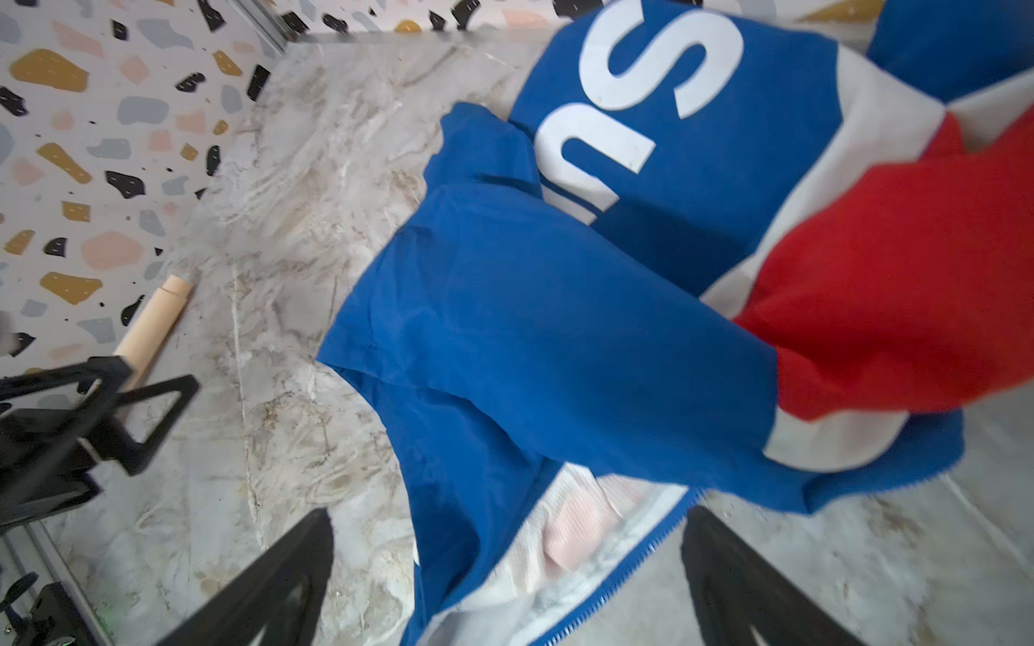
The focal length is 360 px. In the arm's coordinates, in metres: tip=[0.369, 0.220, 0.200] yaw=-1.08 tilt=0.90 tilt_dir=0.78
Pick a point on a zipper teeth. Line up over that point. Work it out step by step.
Zipper teeth: pixel (648, 548)
Spot straight below the gripper: (586, 495)
Error right in the picture ≈ 0.032 m
Error up in the picture ≈ -0.029 m
Picture right, in the arm's axes = (cos(yaw), sin(yaw)) = (cos(-1.08), sin(-1.08)) = (0.471, -0.882)
Picture up, in the arm's axes = (-sin(yaw), cos(yaw)) = (0.882, 0.471)
Move = error right * picture right + error up * picture up = 0.032 * (0.471, -0.882) + (-0.029) * (0.882, 0.471) = (-0.011, -0.042) m
Target = tip + move = (0.369, 0.220) + (-0.011, -0.042) = (0.358, 0.178) m
Distance to move = sqrt((-0.011)^2 + (-0.042)^2) = 0.043 m
Lined up to begin with (within 0.02 m)? 0.043 >= 0.02, so no
